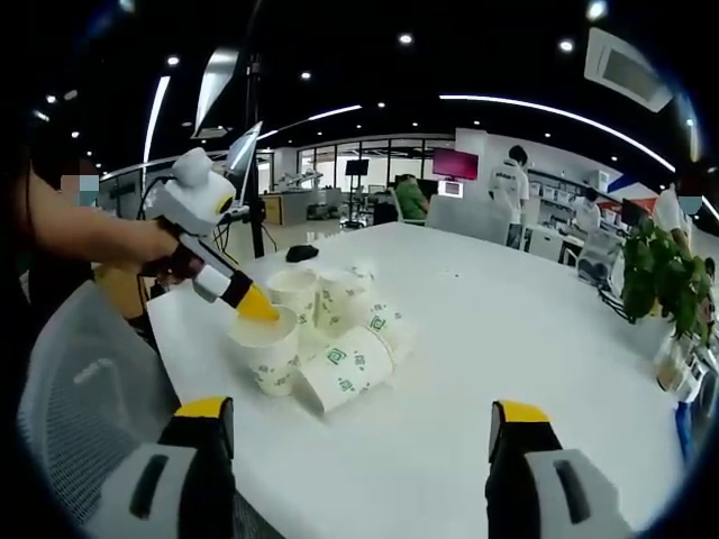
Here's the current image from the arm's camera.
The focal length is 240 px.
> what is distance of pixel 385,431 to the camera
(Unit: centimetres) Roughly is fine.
roughly 20cm
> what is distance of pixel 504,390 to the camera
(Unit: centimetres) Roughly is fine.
roughly 24cm
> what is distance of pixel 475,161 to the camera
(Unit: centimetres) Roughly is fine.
roughly 237cm
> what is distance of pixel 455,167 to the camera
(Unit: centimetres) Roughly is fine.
roughly 245cm
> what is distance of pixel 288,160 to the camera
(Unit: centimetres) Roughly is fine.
roughly 502cm
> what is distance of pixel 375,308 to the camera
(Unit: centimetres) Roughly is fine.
roughly 30cm
